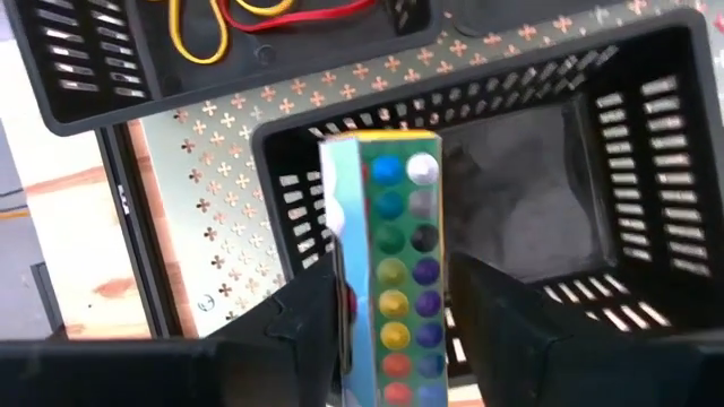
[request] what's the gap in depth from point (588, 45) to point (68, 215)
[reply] Approximately 23.9 cm
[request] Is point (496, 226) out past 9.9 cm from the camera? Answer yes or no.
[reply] Yes
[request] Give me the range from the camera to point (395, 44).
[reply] Approximately 12.8 cm
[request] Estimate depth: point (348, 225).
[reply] Approximately 8.6 cm
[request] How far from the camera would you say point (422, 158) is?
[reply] Approximately 8.5 cm
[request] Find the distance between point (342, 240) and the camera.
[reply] Approximately 8.7 cm
